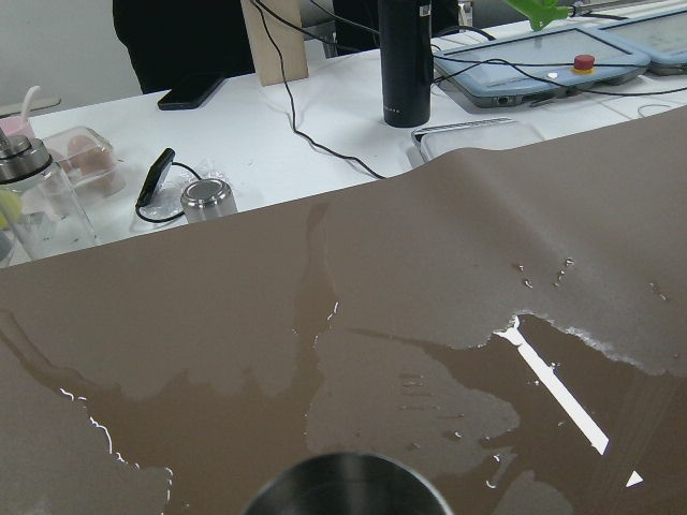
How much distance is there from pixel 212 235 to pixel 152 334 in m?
0.103

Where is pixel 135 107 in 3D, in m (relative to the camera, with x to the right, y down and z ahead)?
(-0.388, -0.284, 0.929)

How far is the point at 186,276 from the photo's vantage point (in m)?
0.356

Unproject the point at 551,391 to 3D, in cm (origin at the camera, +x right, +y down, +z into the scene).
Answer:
(10.5, 6.6, 25.3)

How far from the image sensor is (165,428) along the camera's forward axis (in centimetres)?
26.0

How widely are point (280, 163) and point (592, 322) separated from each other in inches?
19.83

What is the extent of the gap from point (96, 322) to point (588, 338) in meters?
0.303

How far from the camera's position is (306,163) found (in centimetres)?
69.2

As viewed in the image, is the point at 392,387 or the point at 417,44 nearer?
the point at 392,387

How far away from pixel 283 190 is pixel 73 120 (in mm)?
520

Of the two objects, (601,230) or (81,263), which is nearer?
(601,230)

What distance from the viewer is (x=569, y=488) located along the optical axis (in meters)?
0.215

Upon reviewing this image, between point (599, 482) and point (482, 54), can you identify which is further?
point (482, 54)

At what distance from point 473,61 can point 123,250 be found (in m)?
0.679

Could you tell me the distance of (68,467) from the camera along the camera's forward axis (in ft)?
0.814

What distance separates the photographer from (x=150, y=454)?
9.81 inches

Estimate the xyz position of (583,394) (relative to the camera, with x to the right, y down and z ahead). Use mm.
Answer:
(120, 67, 250)

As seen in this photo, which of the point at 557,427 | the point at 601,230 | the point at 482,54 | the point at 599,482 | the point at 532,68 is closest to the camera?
the point at 599,482

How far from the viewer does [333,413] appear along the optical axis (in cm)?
25.7

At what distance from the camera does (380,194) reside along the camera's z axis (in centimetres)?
41.3

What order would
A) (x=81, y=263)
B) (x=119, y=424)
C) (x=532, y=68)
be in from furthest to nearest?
1. (x=532, y=68)
2. (x=81, y=263)
3. (x=119, y=424)

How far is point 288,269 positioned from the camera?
35.0cm

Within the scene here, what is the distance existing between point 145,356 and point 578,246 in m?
0.288
